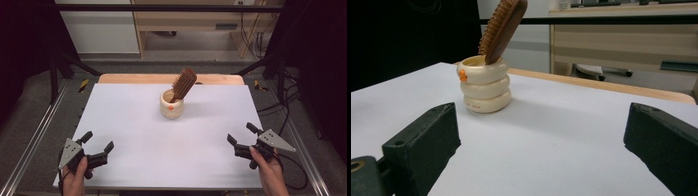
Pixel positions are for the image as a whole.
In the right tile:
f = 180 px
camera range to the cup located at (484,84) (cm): 33.5
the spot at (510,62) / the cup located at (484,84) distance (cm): 149.2
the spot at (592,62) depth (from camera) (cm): 144.1
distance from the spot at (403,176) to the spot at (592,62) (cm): 153.1
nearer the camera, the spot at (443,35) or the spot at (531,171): spot at (531,171)
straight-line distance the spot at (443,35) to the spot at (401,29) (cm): 31.8
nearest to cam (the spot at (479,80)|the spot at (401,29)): spot at (479,80)
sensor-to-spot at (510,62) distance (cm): 178.8
